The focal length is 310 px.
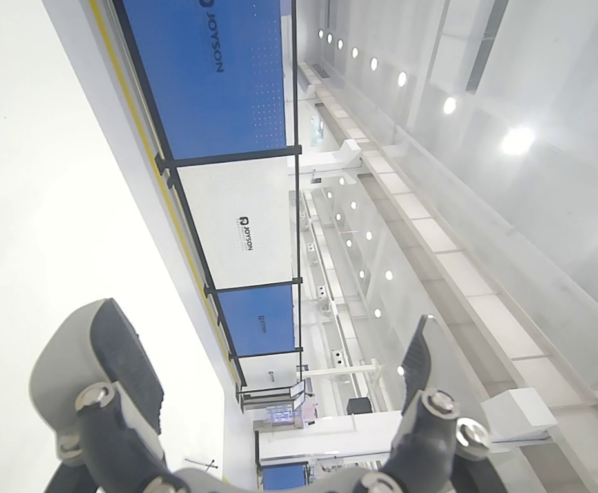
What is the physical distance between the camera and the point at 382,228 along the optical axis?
5.265 metres

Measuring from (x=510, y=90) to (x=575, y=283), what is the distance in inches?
77.07

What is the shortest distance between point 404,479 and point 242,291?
9.465 feet

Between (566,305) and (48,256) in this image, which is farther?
(566,305)

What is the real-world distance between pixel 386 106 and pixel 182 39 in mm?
4361

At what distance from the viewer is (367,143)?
5882mm

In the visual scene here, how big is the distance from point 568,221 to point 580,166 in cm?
46.2

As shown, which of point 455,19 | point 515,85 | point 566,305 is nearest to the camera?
point 566,305

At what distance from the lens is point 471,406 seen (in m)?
0.082

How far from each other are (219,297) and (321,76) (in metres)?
6.291

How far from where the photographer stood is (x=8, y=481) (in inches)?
6.63

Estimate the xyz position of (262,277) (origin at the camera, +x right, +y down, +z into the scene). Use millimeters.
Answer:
(-359, 308, 2895)

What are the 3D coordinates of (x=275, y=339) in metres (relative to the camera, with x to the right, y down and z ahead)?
(-0.267, 1.093, 3.370)

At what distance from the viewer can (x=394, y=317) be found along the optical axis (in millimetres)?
4864

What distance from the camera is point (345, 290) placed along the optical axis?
5926 mm

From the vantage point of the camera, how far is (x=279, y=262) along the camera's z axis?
110.65 inches

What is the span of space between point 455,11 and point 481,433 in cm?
486.4

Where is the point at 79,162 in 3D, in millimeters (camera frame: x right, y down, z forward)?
(-257, -100, 344)

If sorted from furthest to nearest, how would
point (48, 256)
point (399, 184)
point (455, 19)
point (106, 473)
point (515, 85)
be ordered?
point (399, 184), point (455, 19), point (515, 85), point (48, 256), point (106, 473)

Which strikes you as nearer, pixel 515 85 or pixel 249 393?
pixel 515 85

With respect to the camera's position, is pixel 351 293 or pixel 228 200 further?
pixel 351 293

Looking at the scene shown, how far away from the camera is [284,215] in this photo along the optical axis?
101.17 inches

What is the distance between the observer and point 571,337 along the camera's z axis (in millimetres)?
2819
